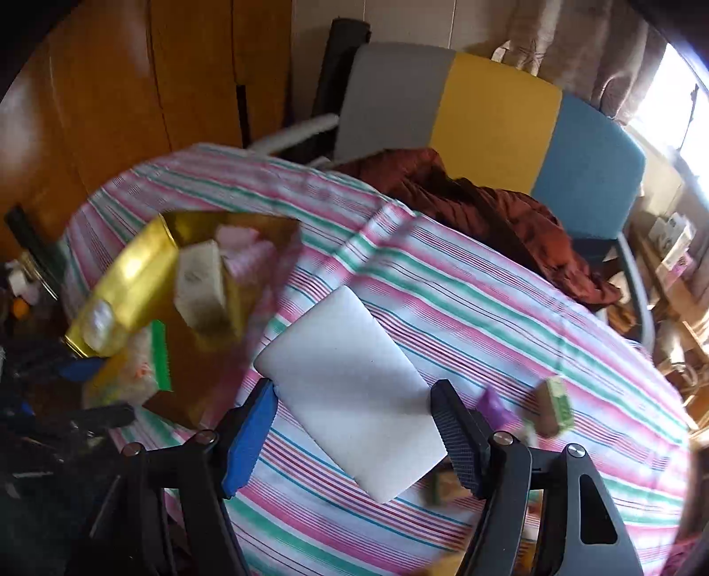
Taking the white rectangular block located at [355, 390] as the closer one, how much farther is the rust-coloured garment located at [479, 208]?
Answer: ~37.0 cm.
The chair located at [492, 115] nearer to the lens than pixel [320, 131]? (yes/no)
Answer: Yes.
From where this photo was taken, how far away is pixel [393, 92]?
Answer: ~72.8 cm.
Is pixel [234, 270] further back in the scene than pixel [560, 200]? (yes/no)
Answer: No.
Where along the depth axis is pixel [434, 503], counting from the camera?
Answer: ~20.1 cm.
